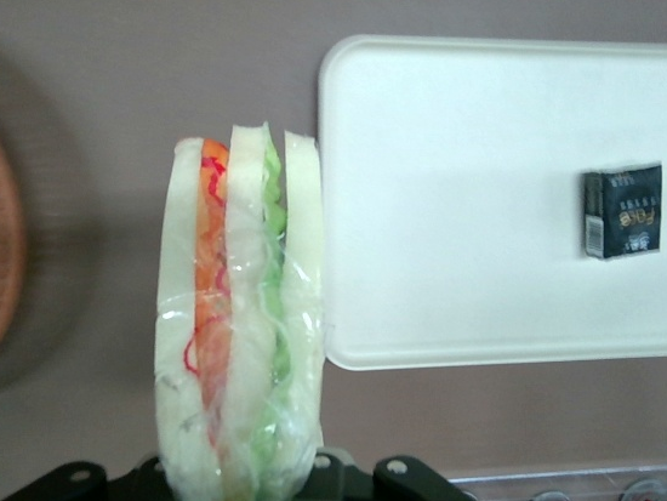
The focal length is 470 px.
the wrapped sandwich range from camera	4 inches
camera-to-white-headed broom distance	no white-headed broom in this image
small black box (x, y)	(x=623, y=212)
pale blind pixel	no pale blind in this image
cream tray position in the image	(x=457, y=199)
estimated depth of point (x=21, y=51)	13 inches
